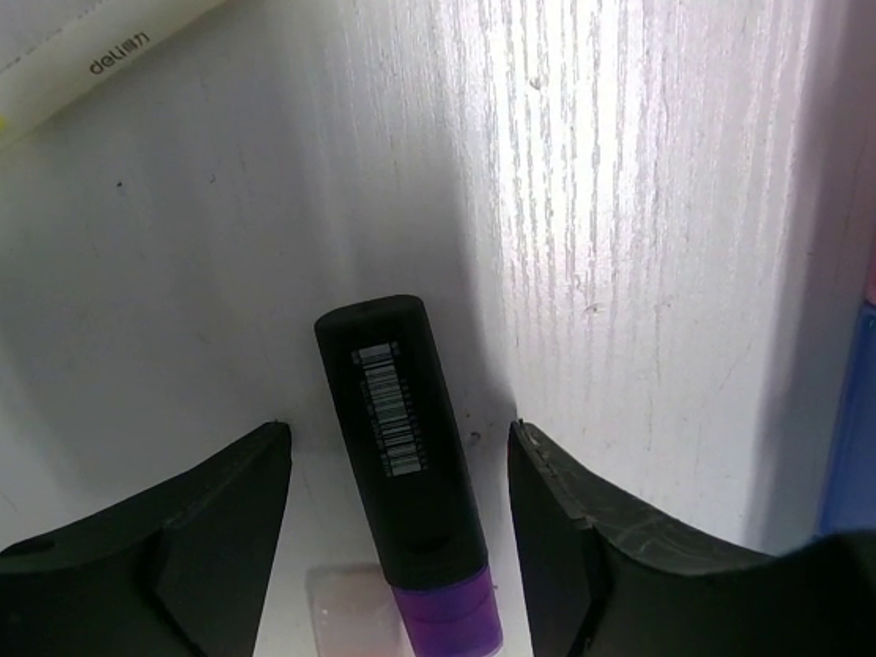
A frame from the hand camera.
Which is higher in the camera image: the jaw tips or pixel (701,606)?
The jaw tips

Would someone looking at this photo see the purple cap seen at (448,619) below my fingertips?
Yes

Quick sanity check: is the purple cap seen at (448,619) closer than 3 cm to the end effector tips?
No

